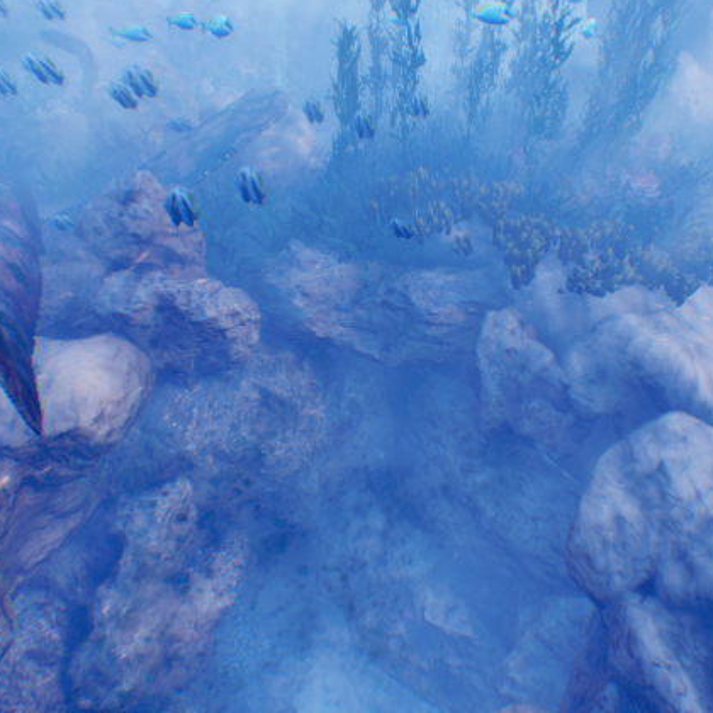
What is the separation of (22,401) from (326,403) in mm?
7009

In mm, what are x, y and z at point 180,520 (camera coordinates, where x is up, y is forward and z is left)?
(-2587, 9462, 2772)

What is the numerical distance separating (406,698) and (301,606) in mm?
4391

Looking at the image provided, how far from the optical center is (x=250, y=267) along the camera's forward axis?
11903 mm

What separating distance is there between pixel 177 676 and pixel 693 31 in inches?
881

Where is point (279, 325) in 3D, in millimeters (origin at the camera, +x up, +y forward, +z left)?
(682, 10949, 1461)

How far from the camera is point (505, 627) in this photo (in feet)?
38.2

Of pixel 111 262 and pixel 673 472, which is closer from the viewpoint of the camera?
pixel 673 472

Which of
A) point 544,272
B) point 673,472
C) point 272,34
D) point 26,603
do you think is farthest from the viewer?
point 272,34

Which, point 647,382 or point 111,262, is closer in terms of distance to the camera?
point 647,382

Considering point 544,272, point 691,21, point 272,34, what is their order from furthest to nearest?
point 272,34 → point 691,21 → point 544,272

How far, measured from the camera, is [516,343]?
10.1m

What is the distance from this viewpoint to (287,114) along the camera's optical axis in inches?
594

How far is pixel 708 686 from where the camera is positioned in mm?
6295

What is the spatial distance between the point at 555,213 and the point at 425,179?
10.3 feet

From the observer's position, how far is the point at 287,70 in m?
21.3

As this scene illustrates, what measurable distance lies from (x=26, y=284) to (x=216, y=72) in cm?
1692

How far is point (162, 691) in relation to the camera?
9.53 metres

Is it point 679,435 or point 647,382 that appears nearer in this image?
point 679,435

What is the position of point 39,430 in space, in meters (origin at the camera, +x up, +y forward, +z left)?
(-0.62, 5.29, 2.80)

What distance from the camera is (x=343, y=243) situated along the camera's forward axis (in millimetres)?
11564

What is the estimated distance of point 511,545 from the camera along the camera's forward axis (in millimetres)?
10950

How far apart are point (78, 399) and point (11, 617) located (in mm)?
2417
